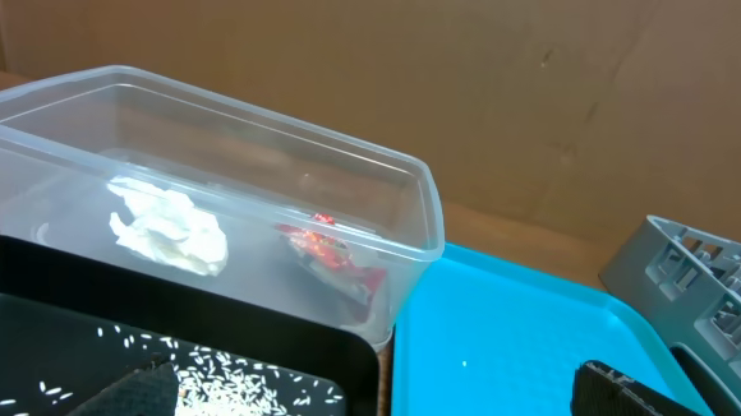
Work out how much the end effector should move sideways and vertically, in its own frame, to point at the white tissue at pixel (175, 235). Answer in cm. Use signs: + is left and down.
[+13.4, +5.2]
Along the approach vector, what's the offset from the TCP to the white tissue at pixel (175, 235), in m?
0.175
